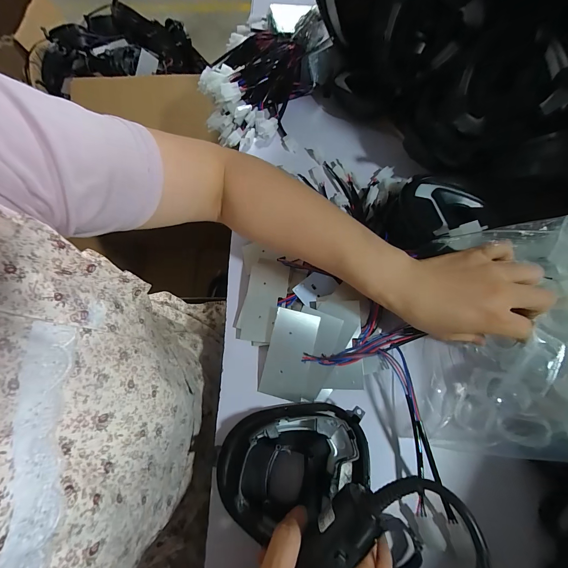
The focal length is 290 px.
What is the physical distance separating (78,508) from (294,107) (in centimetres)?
60.8

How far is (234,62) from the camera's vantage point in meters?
0.543

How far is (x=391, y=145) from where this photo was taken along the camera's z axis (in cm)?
50.2

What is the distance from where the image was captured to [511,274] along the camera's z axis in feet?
0.848

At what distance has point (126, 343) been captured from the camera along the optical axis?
0.730 ft

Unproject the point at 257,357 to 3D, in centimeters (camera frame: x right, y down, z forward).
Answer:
(-3.2, 8.8, 34.9)

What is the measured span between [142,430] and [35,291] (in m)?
0.124

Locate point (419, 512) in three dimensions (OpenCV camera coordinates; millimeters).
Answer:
(126, 213, 270)

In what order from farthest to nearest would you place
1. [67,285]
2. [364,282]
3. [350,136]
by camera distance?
[350,136], [364,282], [67,285]

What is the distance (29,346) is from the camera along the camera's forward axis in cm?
16.8

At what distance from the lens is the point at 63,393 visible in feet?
0.599

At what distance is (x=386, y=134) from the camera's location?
49.8 cm

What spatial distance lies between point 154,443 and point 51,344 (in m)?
0.114

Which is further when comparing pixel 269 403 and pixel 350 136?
pixel 350 136

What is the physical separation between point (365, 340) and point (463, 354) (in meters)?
0.130

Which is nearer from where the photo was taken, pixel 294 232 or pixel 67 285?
pixel 67 285

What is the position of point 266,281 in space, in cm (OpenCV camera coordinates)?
(-2.2, -0.3, 36.9)

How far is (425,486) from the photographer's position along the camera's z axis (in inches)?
7.70

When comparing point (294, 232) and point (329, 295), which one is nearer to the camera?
point (294, 232)

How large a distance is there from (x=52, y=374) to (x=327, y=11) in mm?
616

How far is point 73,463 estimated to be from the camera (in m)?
0.178

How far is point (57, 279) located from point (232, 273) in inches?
8.73

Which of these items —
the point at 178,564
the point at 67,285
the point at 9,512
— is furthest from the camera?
the point at 178,564
